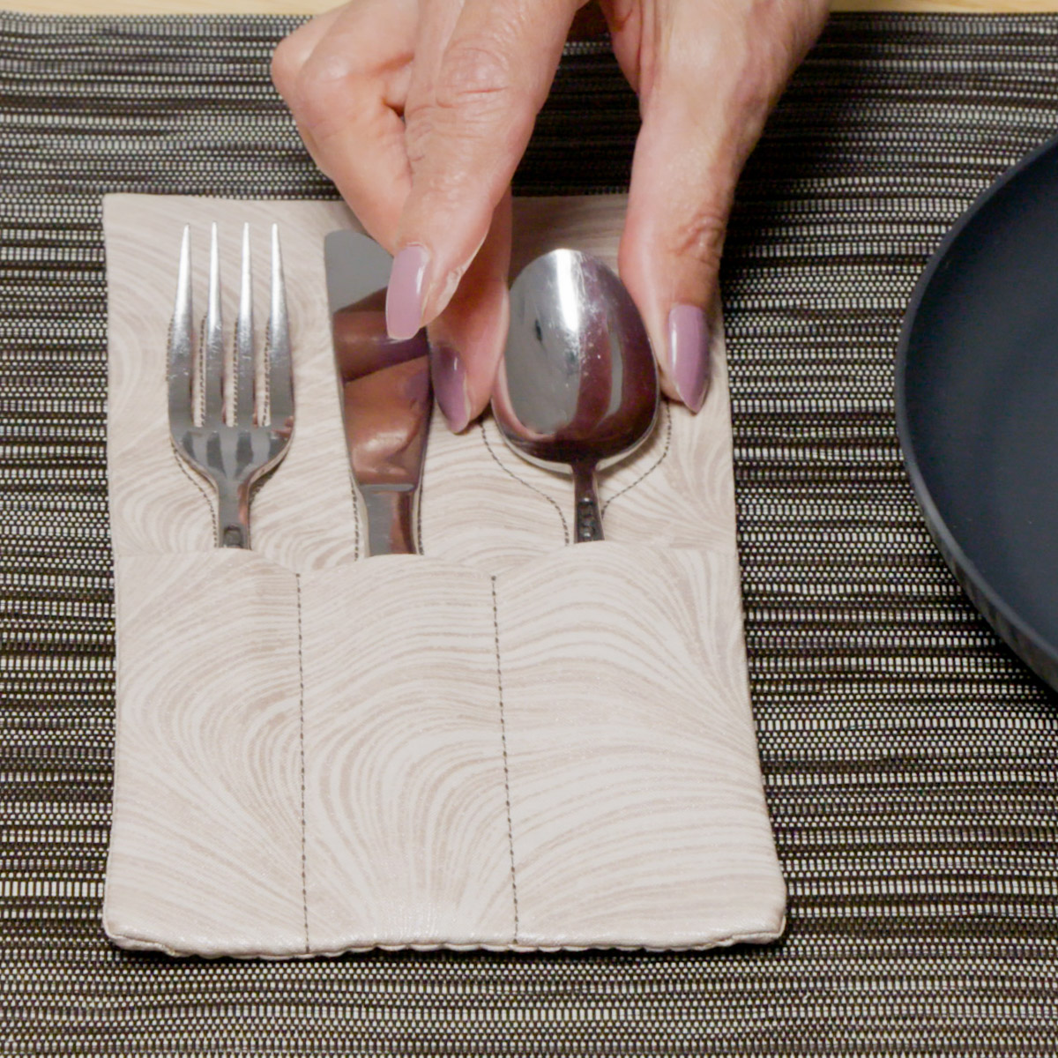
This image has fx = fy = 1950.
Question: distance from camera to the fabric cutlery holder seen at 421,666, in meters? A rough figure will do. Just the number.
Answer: 0.39

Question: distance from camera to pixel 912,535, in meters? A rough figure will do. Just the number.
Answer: 0.44

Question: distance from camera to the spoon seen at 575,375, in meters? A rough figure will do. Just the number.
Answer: 0.43

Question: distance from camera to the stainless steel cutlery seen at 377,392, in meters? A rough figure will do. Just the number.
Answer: 0.44

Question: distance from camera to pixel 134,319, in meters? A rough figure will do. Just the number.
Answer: 0.45

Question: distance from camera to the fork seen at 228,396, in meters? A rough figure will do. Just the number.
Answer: 0.44

